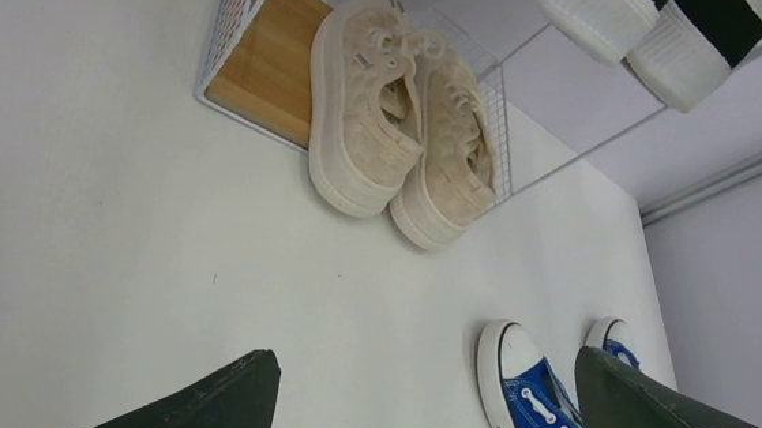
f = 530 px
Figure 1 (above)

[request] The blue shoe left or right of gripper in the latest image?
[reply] right
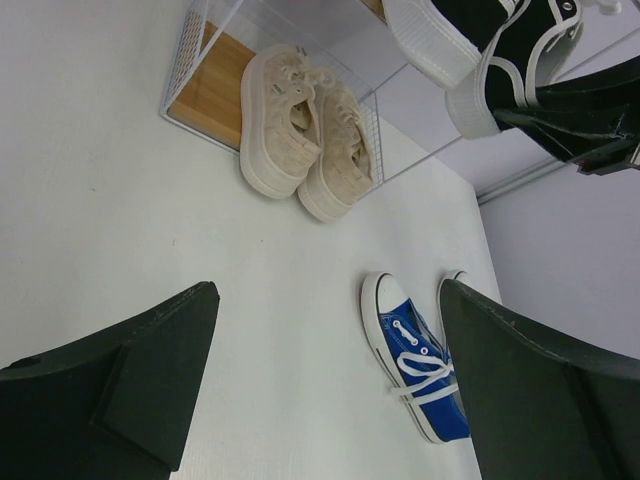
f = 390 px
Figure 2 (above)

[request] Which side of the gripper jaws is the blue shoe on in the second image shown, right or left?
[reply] right
